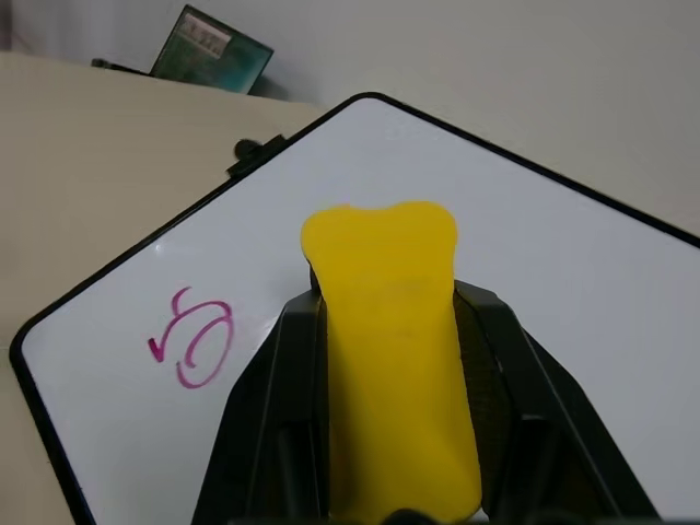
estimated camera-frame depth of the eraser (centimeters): 8.9
